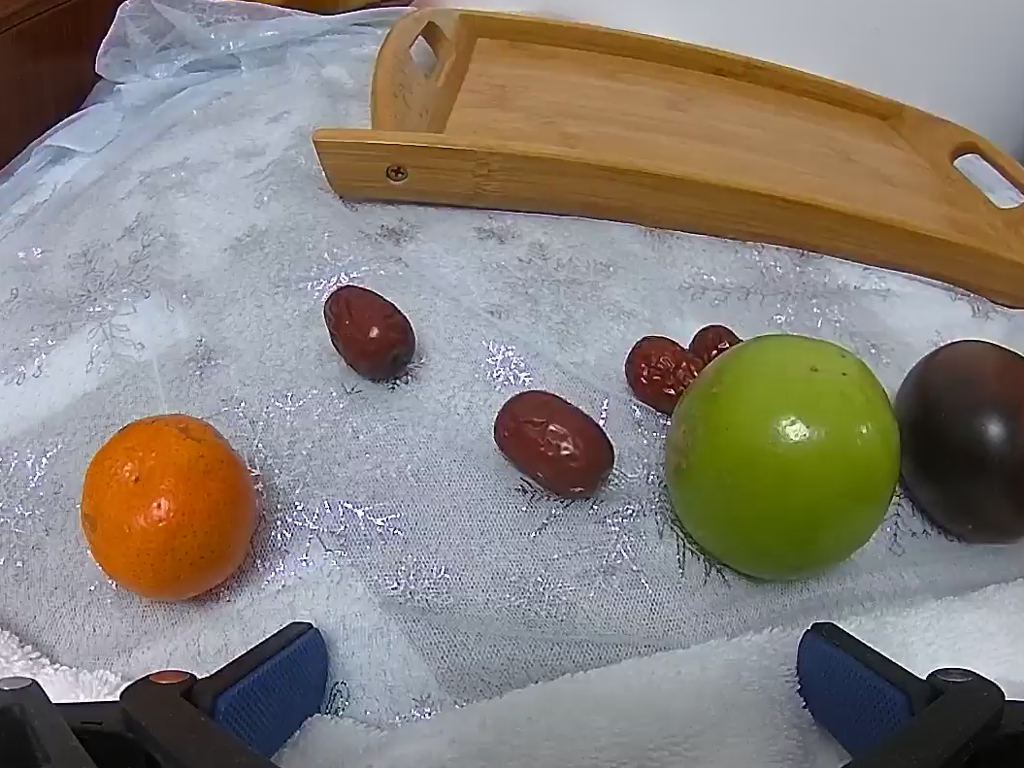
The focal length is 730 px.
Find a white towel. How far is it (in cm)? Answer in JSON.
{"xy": [696, 738], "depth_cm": 13.3}
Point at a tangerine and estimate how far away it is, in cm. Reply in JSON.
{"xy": [168, 501], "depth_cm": 13.2}
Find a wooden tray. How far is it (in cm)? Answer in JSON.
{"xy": [502, 112], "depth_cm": 31.8}
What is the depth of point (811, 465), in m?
0.15
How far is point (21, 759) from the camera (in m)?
0.07
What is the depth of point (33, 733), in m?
0.07
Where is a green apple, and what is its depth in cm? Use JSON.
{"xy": [782, 440], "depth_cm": 15.1}
